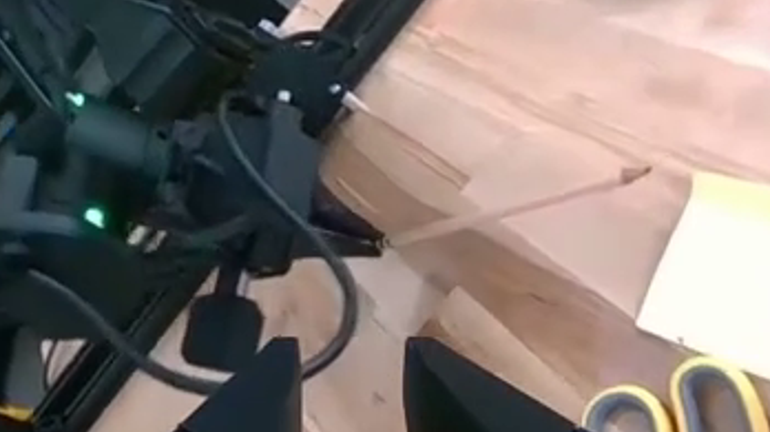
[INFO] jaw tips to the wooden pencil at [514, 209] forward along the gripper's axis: 29.8 centimeters
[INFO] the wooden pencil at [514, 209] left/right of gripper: right
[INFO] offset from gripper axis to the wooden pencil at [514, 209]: 11.5 centimeters to the right, 7.3 centimeters down
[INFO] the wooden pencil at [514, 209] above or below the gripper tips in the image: above
